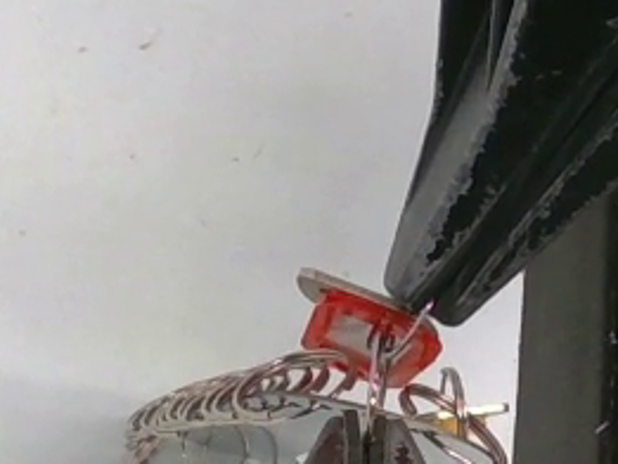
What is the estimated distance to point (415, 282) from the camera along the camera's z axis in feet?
0.434

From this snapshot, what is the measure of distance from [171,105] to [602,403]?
17.5 centimetres

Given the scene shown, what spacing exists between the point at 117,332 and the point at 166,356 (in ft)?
0.056

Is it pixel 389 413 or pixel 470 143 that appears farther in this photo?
pixel 389 413

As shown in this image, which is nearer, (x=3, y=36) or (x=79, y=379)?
(x=79, y=379)

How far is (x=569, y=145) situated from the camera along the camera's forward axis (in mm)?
109

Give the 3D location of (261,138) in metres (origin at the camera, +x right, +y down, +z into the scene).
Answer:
(-0.015, -0.030, 0.315)

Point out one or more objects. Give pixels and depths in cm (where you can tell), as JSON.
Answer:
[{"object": "red-tagged key", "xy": [353, 325], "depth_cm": 15.3}, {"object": "keyring", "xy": [230, 398]}]

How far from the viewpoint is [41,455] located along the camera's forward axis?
0.278 meters

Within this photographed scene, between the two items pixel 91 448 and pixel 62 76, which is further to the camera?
pixel 62 76

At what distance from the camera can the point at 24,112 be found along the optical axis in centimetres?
31.3

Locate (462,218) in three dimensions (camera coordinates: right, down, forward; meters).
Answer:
(0.020, -0.002, 0.121)

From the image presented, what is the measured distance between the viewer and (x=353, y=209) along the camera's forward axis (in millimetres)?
310

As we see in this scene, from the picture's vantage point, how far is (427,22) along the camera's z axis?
334 millimetres

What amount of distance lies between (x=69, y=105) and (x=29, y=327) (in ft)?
0.246

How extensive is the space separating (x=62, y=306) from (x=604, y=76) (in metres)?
0.224

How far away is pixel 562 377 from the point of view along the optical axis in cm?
30.2

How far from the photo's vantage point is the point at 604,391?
0.302m
